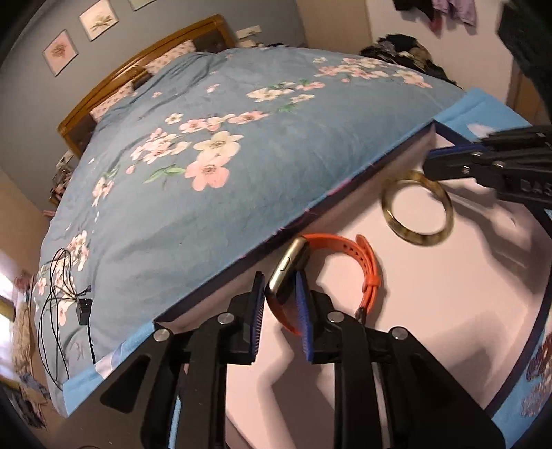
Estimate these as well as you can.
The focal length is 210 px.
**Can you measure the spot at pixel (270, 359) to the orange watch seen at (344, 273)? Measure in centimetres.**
7.5

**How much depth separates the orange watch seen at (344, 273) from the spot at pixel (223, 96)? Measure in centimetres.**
50.7

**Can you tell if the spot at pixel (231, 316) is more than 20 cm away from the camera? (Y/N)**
N.

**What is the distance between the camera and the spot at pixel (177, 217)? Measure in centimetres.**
28.5

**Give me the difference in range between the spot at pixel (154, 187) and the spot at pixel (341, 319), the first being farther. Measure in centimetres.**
24.9

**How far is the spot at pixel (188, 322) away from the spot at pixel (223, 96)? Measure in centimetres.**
74.3

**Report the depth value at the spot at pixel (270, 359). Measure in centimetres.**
11.5

